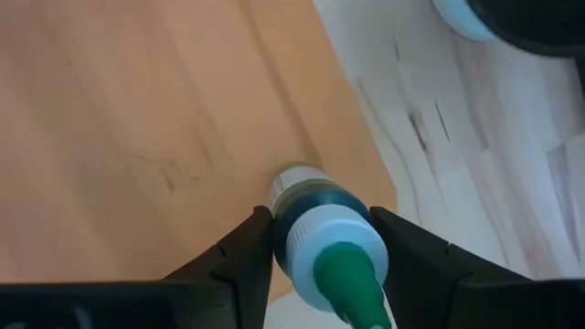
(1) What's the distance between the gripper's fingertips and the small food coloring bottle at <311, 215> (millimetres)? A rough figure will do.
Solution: 23 millimeters
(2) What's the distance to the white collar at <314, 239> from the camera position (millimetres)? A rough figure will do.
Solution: 81 millimeters
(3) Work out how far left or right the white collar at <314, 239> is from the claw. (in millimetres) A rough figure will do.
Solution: Left by 5 millimeters
